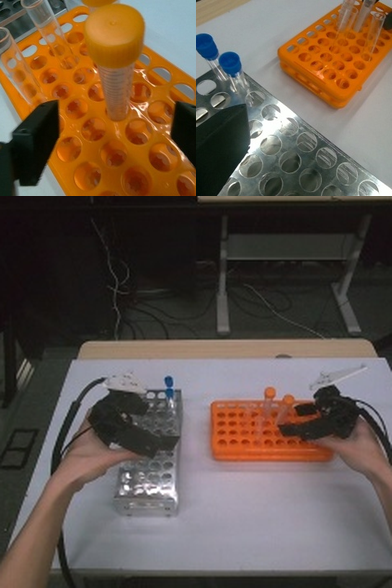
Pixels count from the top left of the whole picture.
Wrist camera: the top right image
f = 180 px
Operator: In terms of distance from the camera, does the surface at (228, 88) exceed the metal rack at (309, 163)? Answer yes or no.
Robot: Yes
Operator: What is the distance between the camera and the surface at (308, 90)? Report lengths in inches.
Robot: ~11.1 in
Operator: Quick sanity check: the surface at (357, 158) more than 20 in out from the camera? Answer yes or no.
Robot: No
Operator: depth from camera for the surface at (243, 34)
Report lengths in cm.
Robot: ~34.4 cm
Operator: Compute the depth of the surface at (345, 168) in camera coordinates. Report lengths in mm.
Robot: ~155 mm
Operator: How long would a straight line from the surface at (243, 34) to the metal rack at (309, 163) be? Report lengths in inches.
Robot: ~10.9 in
